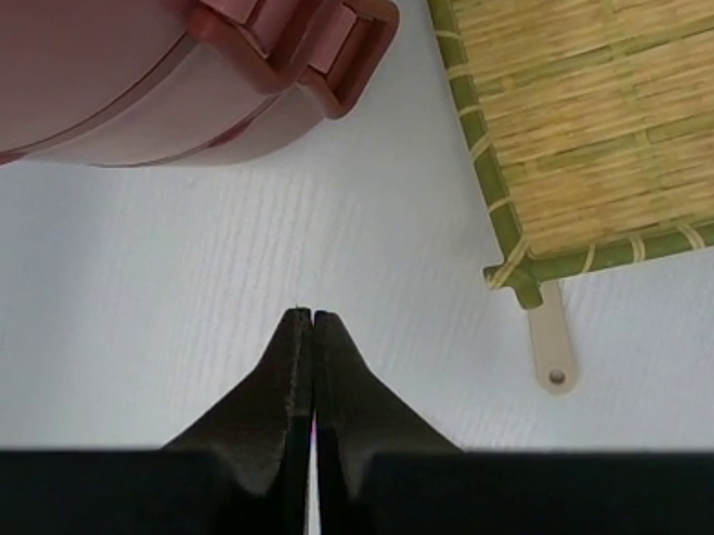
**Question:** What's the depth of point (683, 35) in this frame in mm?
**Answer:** 265 millimeters

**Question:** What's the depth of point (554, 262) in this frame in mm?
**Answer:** 267 millimeters

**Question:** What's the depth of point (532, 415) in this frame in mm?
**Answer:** 295 millimeters

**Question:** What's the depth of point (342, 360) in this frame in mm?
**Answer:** 116 millimeters

